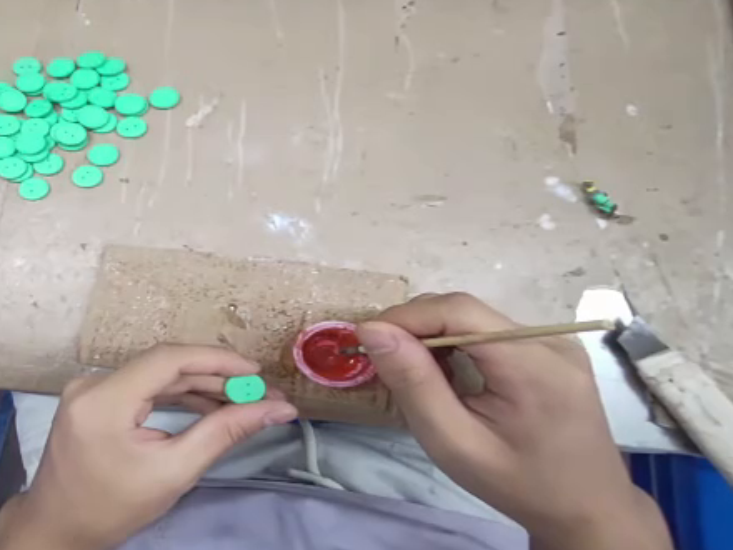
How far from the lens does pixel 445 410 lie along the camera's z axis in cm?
22.0

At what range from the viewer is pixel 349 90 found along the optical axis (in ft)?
1.049

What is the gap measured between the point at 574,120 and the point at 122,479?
0.333 metres

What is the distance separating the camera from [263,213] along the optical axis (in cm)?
29.3

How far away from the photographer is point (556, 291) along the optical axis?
33.1 centimetres

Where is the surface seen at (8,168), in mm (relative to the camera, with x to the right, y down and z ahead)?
(-195, -79, 249)

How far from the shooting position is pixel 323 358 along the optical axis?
0.284 m

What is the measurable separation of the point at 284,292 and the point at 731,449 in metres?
0.215

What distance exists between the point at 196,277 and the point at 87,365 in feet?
0.276

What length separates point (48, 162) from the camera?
258mm

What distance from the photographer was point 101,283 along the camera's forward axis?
25.9 cm

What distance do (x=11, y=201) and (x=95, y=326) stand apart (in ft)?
0.354

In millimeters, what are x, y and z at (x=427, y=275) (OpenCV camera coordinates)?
(27, 0, 313)

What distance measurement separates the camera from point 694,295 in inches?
13.80

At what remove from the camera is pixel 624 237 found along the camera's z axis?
13.63 inches

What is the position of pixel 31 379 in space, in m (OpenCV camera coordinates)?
(-0.169, 0.077, 0.244)

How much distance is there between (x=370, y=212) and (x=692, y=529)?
18.65 inches
